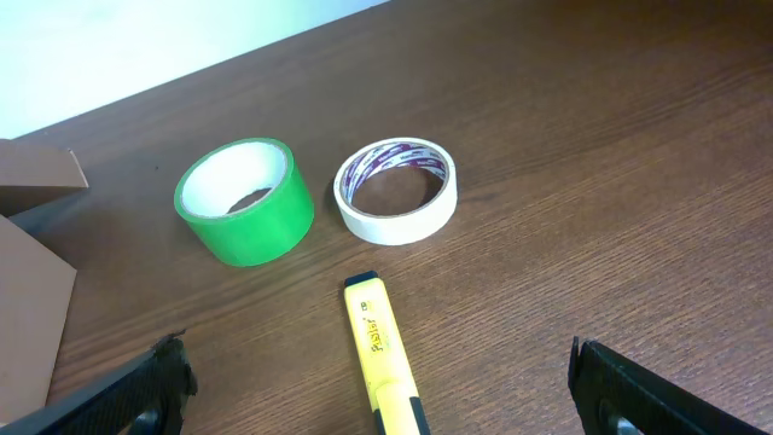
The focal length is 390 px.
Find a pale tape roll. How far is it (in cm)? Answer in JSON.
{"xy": [401, 151], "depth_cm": 31.8}
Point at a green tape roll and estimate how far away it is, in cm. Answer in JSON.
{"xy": [248, 236], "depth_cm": 26.6}
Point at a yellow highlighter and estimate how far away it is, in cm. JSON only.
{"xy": [393, 393], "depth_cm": 19.7}
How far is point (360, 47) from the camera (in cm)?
49.9
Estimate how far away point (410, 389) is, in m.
0.198
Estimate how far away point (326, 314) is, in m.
0.251
